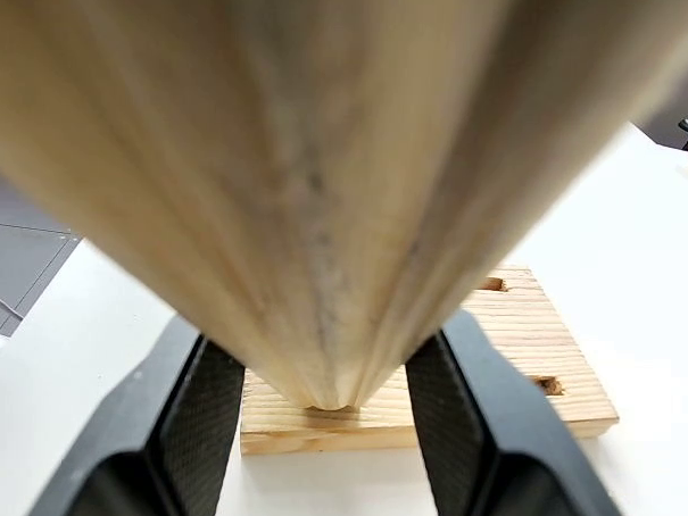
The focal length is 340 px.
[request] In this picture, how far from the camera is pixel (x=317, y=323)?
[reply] Approximately 6.6 centimetres.
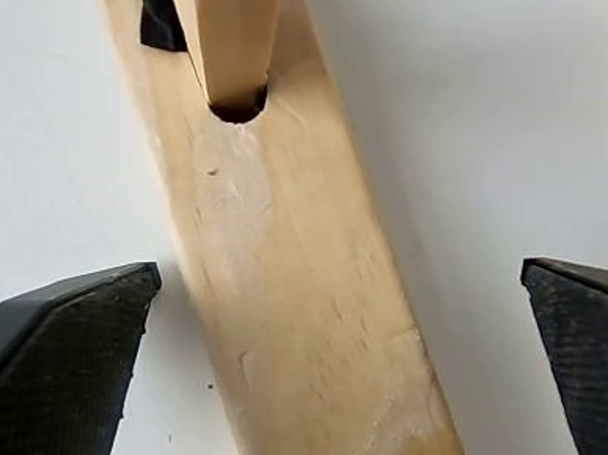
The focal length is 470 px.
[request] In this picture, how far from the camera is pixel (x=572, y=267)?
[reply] Approximately 8.9 centimetres.
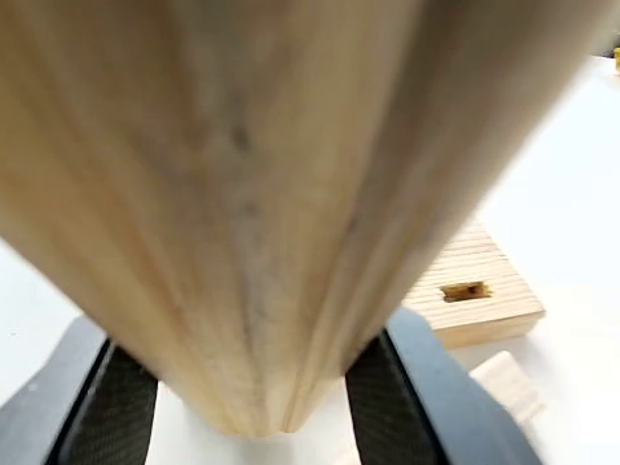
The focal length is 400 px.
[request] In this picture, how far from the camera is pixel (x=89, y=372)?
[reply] Approximately 6.0 centimetres.
